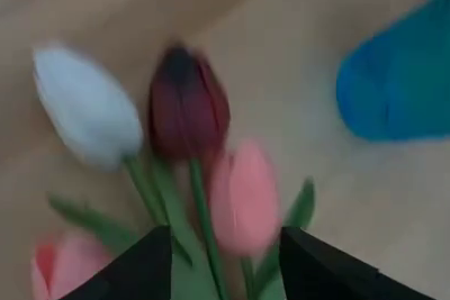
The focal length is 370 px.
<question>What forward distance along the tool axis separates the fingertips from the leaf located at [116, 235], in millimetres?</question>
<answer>The leaf located at [116, 235] is 30 millimetres ahead.</answer>
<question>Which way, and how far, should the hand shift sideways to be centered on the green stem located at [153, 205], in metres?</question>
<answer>It's 0.027 metres to the left.</answer>
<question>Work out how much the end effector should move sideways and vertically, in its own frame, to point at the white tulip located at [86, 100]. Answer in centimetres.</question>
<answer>The sideways and vertical offset from the gripper's axis to the white tulip located at [86, 100] is 4.8 centimetres to the left and 3.8 centimetres up.</answer>
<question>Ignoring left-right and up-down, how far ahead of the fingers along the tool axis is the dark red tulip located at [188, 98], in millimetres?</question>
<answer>About 49 millimetres.</answer>
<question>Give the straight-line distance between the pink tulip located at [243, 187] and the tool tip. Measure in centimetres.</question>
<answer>Around 4.5 centimetres, I'd say.</answer>
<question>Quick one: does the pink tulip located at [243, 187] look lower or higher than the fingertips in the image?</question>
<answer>In the image, the pink tulip located at [243, 187] appears higher than the fingertips.</answer>
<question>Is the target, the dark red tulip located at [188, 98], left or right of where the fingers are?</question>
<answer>For the dark red tulip located at [188, 98], it's left.</answer>
